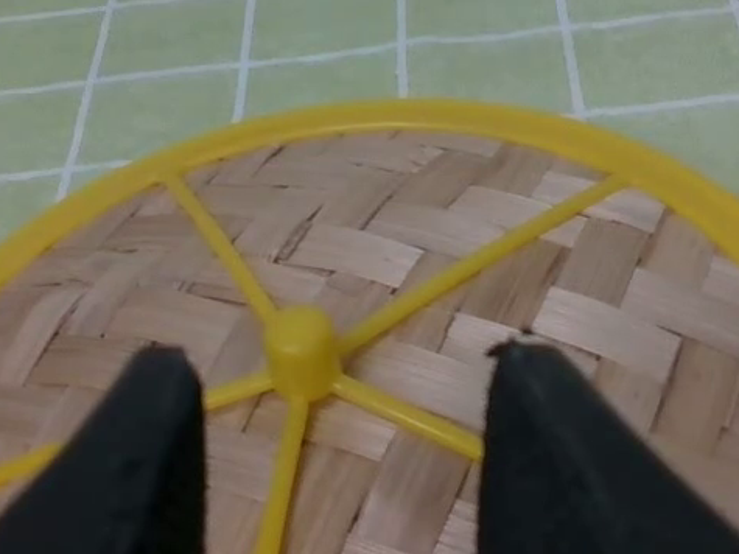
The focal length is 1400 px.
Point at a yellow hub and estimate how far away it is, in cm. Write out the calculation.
Position in the image: (302, 343)
Endpoints: (302, 305), (302, 399)
Apparent size = 399 − 305 = 94 px
Real size ≈ 1.9 cm
Depth = focal length × real size / apparent size = 1400 × 1.9 / 94 = 28.3 cm
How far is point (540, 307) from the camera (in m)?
0.290
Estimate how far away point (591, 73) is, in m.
0.355
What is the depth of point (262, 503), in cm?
26.4
